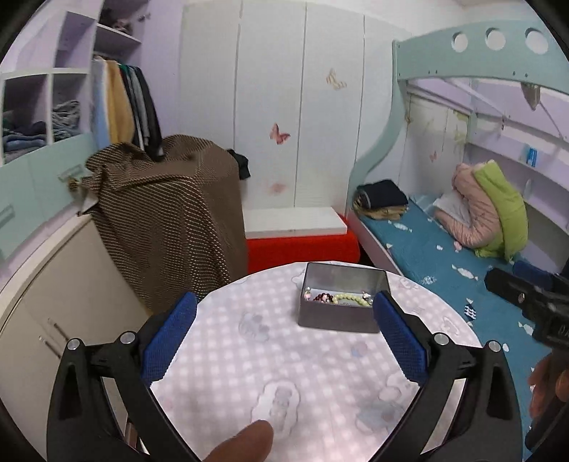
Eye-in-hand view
Depth comparison of the surface at (223,388) and the surface at (185,243): the farther is the surface at (185,243).
The range from the camera to the surface at (311,185) is 1.461 metres.
The surface at (140,78) has a depth from the camera of 0.779 metres.
Between the surface at (148,309) and the surface at (258,68), the nearer to the camera turns out to be the surface at (148,309).
Seen from the camera, the surface at (290,281) lies at a depth of 0.441 metres.
